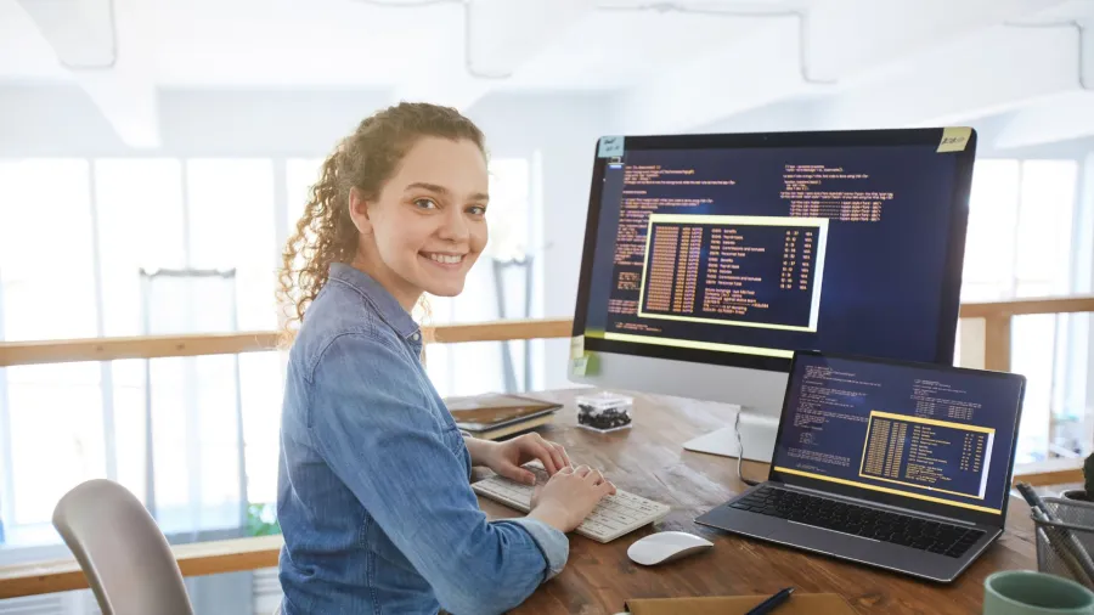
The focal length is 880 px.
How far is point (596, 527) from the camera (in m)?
1.086
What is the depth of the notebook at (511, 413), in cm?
156.1
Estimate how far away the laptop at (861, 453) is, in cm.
105.9
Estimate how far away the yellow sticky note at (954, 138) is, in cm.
120.7
